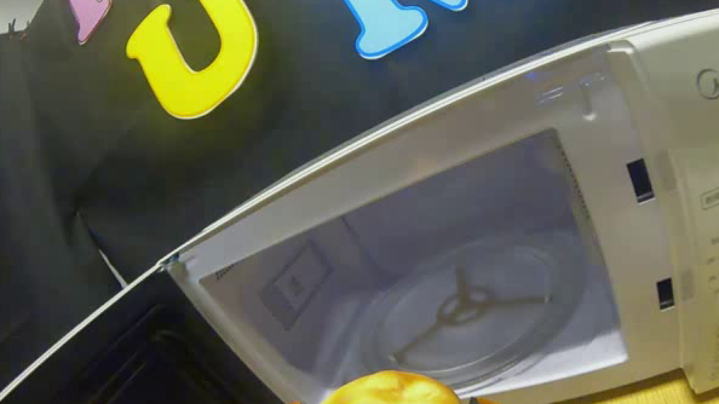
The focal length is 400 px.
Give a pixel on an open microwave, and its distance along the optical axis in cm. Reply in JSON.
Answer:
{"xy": [694, 163], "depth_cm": 11.1}

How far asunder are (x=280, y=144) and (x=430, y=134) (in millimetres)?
498

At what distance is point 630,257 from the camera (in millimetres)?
157

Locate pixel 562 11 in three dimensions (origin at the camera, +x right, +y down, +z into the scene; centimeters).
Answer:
(24.5, -28.9, 40.2)

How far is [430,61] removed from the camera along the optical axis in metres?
0.50

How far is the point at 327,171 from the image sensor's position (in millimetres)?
182

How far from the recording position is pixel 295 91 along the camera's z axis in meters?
0.59

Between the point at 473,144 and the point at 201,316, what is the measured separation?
23.2 cm

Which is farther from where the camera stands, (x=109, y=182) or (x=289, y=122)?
(x=109, y=182)

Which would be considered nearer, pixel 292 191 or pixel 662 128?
pixel 662 128

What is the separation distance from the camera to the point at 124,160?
76.2cm

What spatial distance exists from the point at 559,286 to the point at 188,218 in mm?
689

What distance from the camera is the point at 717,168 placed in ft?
0.35

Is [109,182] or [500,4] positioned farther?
[109,182]

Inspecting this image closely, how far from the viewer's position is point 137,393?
18.8 cm

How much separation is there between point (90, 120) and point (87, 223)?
1.002 feet

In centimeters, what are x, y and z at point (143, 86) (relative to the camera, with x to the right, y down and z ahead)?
(-43.7, -28.2, 69.2)

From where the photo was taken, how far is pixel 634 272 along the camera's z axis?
158mm
